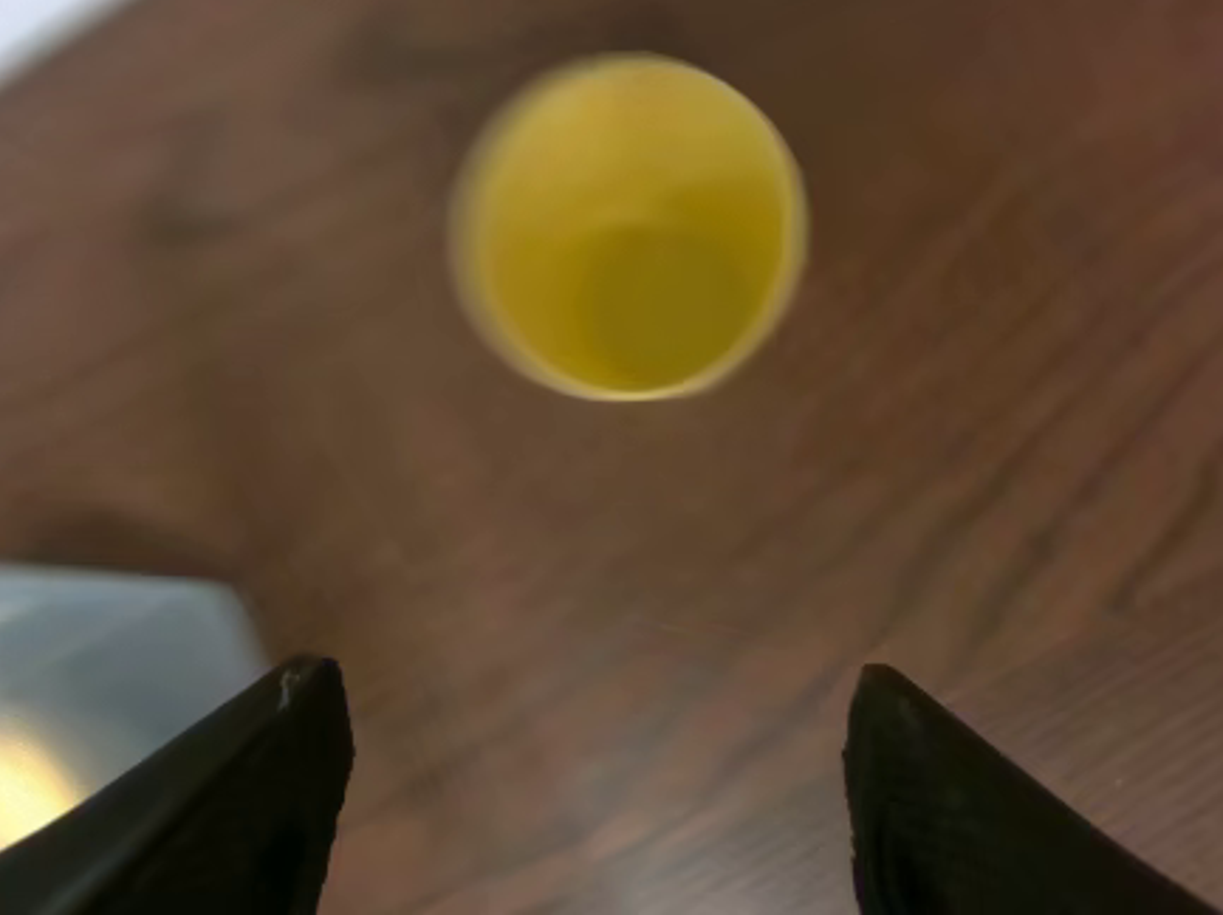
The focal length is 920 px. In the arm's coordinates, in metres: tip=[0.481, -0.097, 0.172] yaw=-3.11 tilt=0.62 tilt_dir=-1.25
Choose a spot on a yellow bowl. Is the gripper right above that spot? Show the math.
Yellow bowl: pixel (628, 190)
Where the gripper would land: (708, 618)
Offset right in the picture ~ -0.018 m
Offset up in the picture ~ 0.120 m
Picture right, in the arm's axes = (cos(yaw), sin(yaw)) = (cos(-3.11), sin(-3.11)) = (-1.000, -0.032)
Picture up, in the arm's axes = (-sin(yaw), cos(yaw)) = (0.032, -1.000)
Move = offset right * picture right + offset up * picture up = -0.018 * (-1.000, -0.032) + 0.120 * (0.032, -1.000) = (0.022, -0.119) m
Target = tip + move = (0.481, -0.097) + (0.022, -0.119) = (0.503, -0.216) m
Distance to move = sqrt(0.022**2 + (-0.119)**2) = 0.121 m
Lined up (within 0.02 m)? 0.121 >= 0.02, so no
